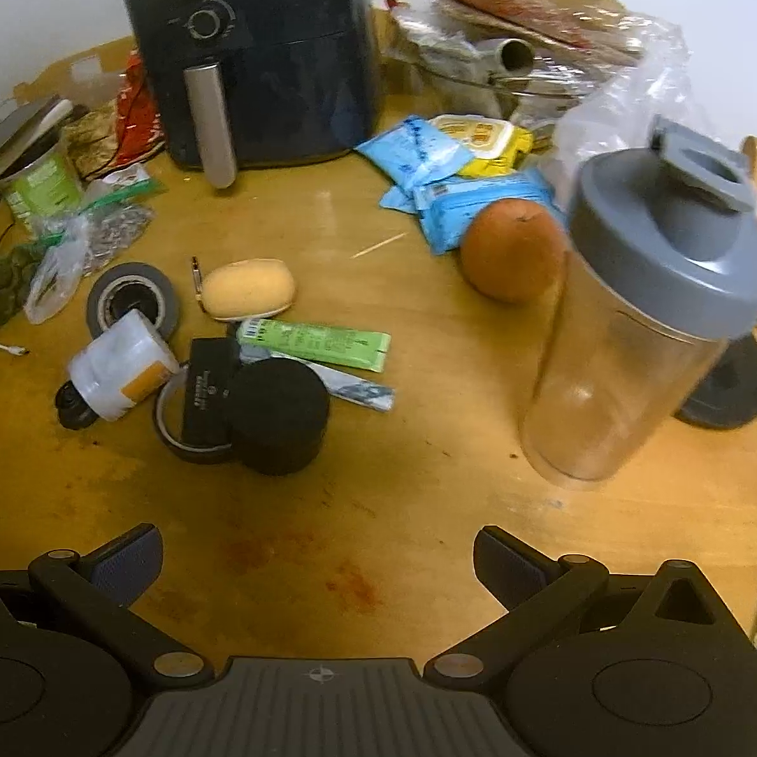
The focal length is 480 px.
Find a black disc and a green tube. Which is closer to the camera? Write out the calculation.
Black disc: at (730, 397), depth ≈ 25.2 cm
Green tube: at (312, 342), depth ≈ 31.5 cm
Compare the depths: 25.2 < 31.5
Answer: black disc
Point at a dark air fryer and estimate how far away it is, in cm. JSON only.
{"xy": [262, 63], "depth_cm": 37.2}
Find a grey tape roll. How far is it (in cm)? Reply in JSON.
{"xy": [128, 287], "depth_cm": 33.7}
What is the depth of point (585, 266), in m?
0.149
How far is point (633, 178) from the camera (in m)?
0.125
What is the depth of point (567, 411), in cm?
21.4
